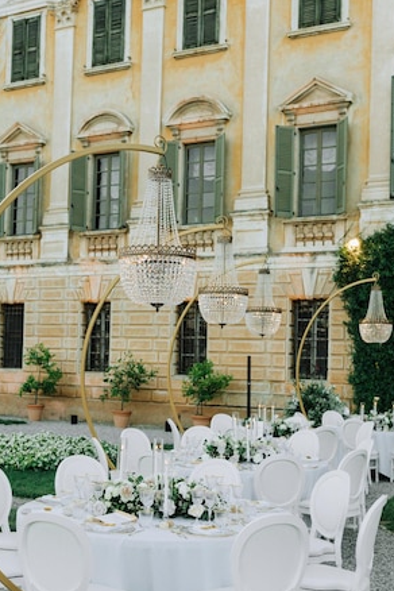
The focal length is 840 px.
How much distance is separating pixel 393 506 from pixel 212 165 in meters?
10.00

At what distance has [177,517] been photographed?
5502 mm

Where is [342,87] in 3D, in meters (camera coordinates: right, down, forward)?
(2.80, -4.03, 16.63)

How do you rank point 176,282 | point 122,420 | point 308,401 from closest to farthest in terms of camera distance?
1. point 176,282
2. point 308,401
3. point 122,420

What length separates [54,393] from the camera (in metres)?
19.2

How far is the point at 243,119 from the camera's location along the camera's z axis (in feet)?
57.7

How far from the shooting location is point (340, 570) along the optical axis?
5489 mm

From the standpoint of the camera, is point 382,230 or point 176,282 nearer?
point 176,282

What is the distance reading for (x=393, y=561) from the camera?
7.41m

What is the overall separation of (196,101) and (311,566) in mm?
13954

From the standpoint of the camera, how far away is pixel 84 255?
19.2m

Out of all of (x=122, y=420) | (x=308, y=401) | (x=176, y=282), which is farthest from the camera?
(x=122, y=420)

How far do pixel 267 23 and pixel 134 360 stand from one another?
7.52 m

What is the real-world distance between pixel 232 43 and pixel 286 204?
12.1 feet

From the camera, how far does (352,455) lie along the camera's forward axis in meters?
7.89

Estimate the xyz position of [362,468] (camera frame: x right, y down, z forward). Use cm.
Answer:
(159, 167, 813)

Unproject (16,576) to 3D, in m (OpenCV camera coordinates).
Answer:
(-1.16, 1.82, 5.35)

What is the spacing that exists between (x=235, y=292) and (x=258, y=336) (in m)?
6.19

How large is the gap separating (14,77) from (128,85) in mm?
3384

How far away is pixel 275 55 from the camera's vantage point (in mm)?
17367

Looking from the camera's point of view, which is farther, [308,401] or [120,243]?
[120,243]

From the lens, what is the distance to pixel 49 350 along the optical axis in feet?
63.6
